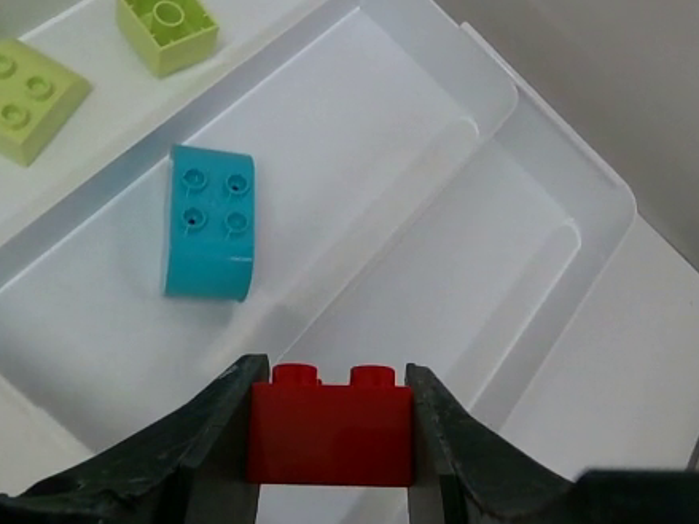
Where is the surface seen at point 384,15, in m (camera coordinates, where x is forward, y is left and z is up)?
(0.348, -0.019, 0.133)

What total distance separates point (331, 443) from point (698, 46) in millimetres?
334

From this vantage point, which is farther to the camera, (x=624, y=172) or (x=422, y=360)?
(x=624, y=172)

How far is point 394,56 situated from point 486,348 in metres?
0.166

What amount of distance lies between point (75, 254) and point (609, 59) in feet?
1.042

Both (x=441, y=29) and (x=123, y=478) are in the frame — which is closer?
(x=123, y=478)

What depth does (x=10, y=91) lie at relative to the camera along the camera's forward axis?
24.8cm

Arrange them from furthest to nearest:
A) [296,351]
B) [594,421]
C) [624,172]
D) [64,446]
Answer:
1. [624,172]
2. [594,421]
3. [296,351]
4. [64,446]

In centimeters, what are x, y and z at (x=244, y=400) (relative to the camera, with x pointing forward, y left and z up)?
(11.8, 2.0, -2.6)

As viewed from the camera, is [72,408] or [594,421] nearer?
[72,408]

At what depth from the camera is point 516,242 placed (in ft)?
1.104

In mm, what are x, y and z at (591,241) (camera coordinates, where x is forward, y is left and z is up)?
(342, -133, 11)

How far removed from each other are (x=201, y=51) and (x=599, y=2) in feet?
0.742

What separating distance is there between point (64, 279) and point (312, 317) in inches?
4.06

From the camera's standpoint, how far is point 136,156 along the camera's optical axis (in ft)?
0.855

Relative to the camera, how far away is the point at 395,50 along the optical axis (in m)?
0.352

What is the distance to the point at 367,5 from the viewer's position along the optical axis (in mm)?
351

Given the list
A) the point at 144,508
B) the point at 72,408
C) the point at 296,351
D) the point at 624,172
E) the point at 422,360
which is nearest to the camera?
the point at 144,508

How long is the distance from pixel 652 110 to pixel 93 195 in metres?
0.323

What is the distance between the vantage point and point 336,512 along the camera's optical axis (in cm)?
25.5

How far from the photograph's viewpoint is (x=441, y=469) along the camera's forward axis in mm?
82

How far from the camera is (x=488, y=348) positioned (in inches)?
12.14

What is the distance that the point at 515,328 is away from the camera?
318mm
